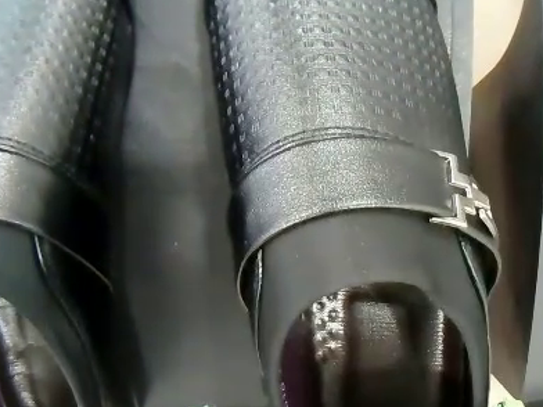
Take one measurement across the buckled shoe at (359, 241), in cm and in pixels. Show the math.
Actual size ≈ 7.2 cm
Endpoints: (236, 255), (492, 226)
Apparent size = √((492 − 236)² + (255 − 226)²) = 258 px
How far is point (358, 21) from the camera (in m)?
0.136
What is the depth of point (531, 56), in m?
0.207
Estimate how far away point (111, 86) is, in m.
0.155
